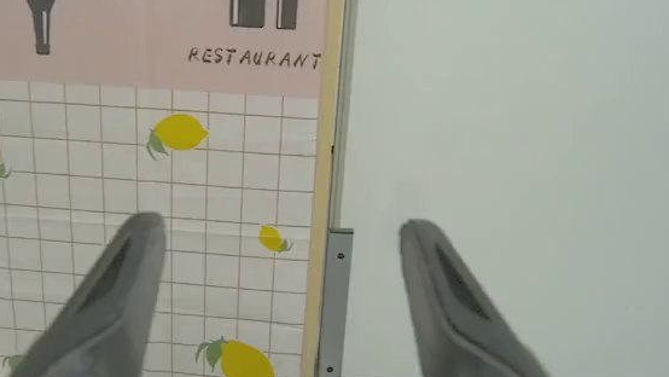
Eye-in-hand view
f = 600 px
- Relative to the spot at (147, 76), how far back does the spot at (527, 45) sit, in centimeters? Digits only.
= 18.9
